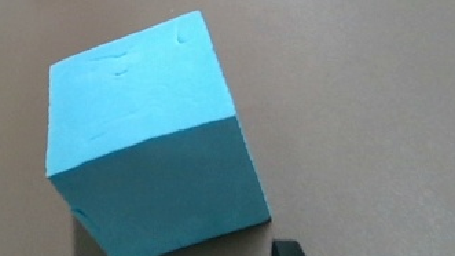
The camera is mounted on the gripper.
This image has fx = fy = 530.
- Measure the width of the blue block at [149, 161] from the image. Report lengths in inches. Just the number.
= 2.4
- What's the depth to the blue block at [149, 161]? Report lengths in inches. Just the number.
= 6.6
